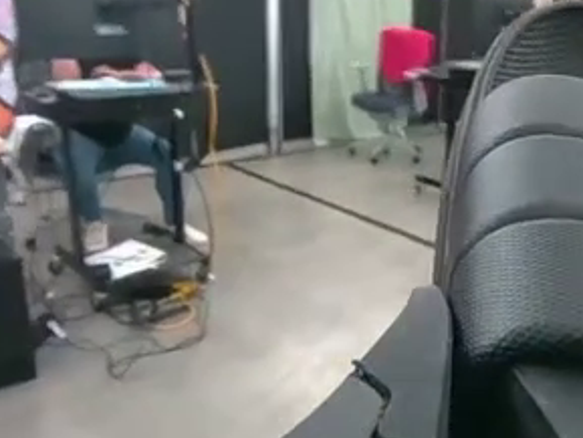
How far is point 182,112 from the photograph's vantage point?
10.090 ft

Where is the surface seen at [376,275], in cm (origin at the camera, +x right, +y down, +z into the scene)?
(45.2, 29.5, 340.6)

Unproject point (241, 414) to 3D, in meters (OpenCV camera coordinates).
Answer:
(-0.163, 0.675, 2.323)

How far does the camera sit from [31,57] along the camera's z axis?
9.758ft

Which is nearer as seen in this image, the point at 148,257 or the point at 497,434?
the point at 497,434

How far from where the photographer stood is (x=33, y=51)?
2.963m

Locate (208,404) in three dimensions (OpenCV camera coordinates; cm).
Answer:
(-28.0, 65.5, 239.7)

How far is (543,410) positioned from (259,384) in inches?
98.68

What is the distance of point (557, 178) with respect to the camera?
104 mm

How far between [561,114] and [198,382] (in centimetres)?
251.3

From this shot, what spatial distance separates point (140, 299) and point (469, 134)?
10.155ft

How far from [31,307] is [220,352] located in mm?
733

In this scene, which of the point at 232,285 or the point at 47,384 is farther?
the point at 232,285

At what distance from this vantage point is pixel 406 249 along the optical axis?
147.20 inches

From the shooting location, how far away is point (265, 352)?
8.903 feet

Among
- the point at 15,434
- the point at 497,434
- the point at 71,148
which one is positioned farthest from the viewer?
the point at 71,148

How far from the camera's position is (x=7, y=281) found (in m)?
2.445

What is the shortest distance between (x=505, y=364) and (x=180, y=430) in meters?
2.315

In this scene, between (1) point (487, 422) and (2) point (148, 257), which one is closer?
(1) point (487, 422)

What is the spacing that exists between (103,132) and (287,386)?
1.621m

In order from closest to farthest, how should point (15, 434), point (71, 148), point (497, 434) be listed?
point (497, 434), point (15, 434), point (71, 148)

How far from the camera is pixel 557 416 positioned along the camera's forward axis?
0.200 ft

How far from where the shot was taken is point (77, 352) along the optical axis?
2.761 metres
